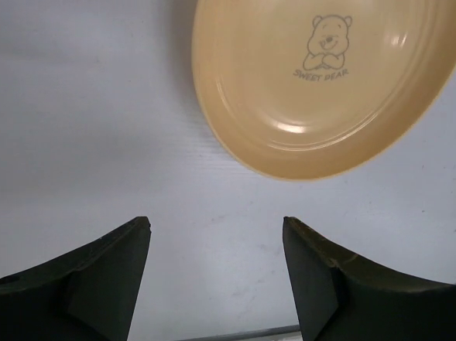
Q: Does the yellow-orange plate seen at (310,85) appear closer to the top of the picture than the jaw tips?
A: yes
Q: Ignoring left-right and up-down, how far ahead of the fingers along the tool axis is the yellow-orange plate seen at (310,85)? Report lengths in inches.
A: roughly 4.7 inches
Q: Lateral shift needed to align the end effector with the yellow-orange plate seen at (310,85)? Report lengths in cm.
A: 7.0 centimetres right
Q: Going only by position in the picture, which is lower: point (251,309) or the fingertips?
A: point (251,309)
